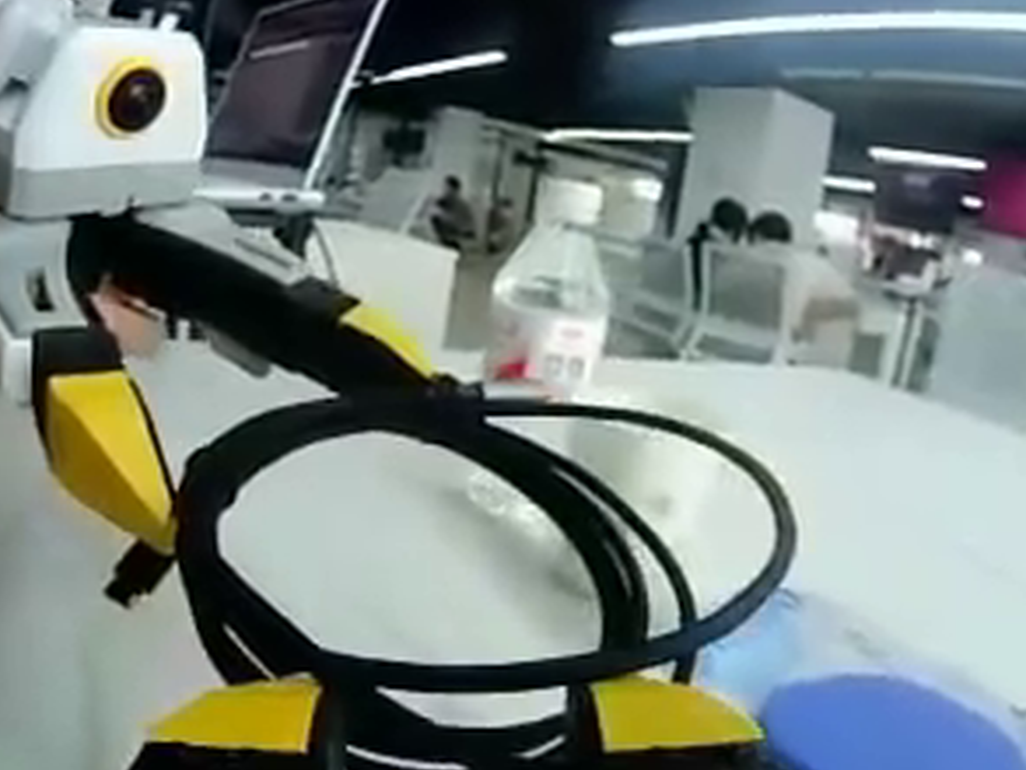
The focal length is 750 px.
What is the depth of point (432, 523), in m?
0.378
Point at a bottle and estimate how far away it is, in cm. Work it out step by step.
Location: (544, 309)
Opposite edges: (496, 281), (607, 293)
Span in the image = √((607 − 496)² + (293 − 281)²) = 112 px
Physical span ≈ 5.8 cm
Distance = focal length × physical span / span in the image = 750 × 5.8 / 112 = 38.8 cm
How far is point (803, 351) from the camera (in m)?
2.925
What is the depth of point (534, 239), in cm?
38.0
